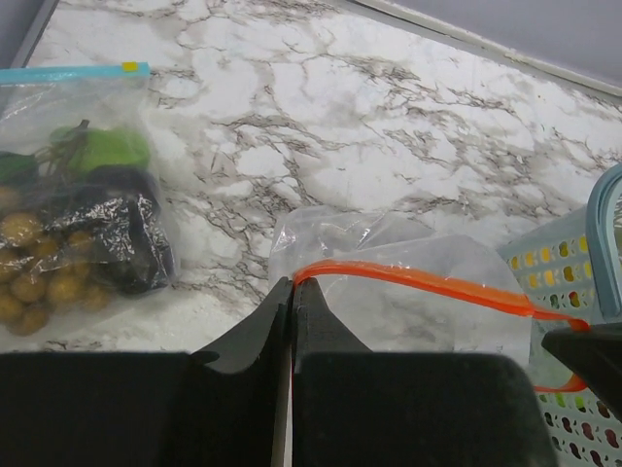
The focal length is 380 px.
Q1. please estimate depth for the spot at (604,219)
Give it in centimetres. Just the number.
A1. 28.7

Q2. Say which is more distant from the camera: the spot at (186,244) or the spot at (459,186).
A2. spot at (459,186)

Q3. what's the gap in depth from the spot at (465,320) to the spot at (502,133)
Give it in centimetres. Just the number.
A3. 7.9

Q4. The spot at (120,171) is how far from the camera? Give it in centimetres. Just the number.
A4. 32.2

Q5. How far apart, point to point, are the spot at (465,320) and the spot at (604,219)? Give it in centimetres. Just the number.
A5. 18.5

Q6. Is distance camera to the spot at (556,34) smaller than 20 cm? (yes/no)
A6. no

